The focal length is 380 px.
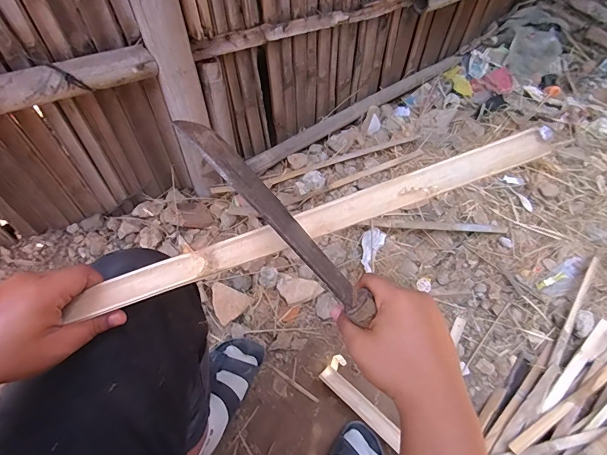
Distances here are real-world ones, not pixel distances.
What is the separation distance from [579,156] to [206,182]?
1.101m

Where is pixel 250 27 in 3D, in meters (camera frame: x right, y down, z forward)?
(-0.111, -0.419, 0.796)

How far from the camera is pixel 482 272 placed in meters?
0.949

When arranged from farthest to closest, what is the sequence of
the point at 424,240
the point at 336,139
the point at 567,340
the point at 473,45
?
the point at 473,45 > the point at 336,139 > the point at 424,240 > the point at 567,340

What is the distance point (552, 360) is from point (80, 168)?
1072mm

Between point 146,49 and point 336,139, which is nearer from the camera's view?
point 146,49

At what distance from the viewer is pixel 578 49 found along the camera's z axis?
1438 millimetres

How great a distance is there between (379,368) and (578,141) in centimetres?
125.6

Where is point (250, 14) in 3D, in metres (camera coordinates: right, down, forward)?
(-0.109, -0.438, 0.782)

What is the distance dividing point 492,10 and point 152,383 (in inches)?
64.08

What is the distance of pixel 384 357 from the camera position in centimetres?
31.4

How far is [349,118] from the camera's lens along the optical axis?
3.769 ft

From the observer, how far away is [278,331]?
2.766 feet

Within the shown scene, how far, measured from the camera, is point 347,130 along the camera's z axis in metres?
1.169

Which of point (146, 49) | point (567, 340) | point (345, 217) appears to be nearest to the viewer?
point (345, 217)

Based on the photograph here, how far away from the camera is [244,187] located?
31.1 cm

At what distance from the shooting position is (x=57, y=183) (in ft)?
2.653

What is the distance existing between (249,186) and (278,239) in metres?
0.062

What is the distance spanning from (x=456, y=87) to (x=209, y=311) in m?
1.102

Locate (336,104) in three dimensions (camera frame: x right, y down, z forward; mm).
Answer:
(98, -367, 1127)

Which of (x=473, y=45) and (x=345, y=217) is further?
(x=473, y=45)

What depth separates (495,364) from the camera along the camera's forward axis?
82.9 centimetres

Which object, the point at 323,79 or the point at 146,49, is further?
the point at 323,79
